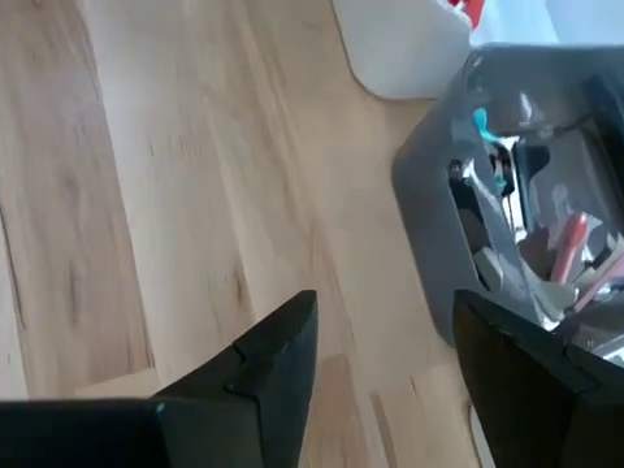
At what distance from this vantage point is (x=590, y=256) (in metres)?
0.234

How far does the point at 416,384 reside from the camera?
0.679ft

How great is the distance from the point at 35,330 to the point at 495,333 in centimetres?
17.0

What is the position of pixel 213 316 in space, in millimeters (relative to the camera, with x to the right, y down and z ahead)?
(-43, 36, 189)

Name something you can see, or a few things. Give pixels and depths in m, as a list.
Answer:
- table [122, 195]: 0.192 m

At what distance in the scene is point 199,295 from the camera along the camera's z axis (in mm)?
190

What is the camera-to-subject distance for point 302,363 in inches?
3.38

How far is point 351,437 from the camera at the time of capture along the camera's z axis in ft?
0.631

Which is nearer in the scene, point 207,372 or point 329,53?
point 207,372

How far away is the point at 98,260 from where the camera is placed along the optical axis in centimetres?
18.3

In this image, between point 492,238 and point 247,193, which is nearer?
point 492,238

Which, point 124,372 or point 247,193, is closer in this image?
point 124,372

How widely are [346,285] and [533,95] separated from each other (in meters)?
0.184

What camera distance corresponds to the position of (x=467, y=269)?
0.179m

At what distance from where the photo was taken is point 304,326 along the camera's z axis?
86 mm

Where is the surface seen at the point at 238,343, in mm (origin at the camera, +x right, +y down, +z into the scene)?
(-13, 20, 77)

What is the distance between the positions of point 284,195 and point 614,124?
0.790 ft

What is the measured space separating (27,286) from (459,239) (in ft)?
0.580
